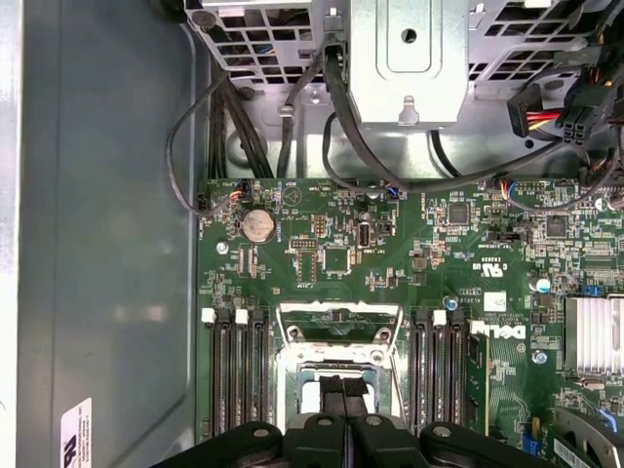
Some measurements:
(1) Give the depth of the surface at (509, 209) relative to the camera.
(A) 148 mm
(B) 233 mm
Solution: (B)
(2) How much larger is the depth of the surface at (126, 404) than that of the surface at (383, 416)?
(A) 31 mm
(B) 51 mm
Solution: (B)
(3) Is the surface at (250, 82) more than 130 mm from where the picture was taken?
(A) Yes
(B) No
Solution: (A)
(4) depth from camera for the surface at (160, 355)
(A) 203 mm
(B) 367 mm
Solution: (A)
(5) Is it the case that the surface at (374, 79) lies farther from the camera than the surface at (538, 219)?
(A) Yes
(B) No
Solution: (B)
